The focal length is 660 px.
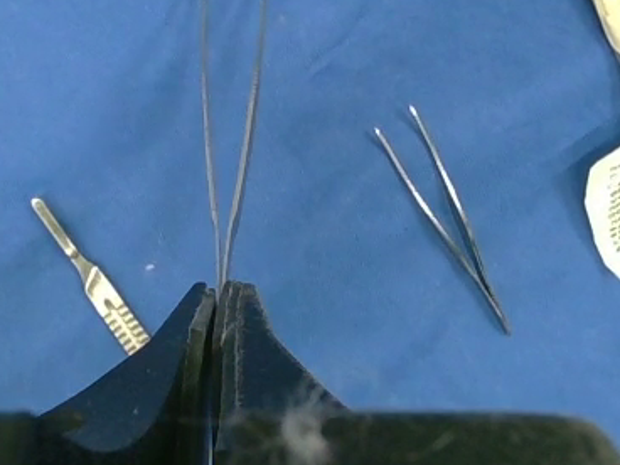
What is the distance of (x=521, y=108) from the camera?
0.25 meters

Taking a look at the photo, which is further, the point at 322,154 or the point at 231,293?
the point at 322,154

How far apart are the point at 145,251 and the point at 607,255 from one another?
17.8 cm

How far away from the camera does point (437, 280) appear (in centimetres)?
25.4

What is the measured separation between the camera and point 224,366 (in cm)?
9.3

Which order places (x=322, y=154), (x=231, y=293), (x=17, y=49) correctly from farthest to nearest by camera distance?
1. (x=322, y=154)
2. (x=17, y=49)
3. (x=231, y=293)

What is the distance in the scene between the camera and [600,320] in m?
0.28

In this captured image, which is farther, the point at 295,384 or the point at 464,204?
the point at 464,204

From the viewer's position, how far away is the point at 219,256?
0.756 feet

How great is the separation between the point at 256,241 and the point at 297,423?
20.1cm

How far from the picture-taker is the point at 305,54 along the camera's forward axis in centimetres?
23.1

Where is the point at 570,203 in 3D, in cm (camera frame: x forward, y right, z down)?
(26.3, 10.0, -1.2)

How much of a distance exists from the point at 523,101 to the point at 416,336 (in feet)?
0.31

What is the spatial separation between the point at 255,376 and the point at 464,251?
178 millimetres

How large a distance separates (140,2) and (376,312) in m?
0.14

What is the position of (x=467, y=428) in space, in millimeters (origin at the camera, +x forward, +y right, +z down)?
(34, 8, 10)

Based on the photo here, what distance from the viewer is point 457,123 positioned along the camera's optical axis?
246mm

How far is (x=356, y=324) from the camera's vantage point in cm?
24.8

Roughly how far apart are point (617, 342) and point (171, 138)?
0.20 meters

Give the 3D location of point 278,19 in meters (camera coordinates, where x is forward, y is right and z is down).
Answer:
(0.228, -0.011, -0.074)

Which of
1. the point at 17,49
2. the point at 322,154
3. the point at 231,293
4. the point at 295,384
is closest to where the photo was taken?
the point at 295,384

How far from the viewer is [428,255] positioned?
25.1 cm

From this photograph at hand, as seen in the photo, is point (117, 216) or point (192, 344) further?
point (117, 216)
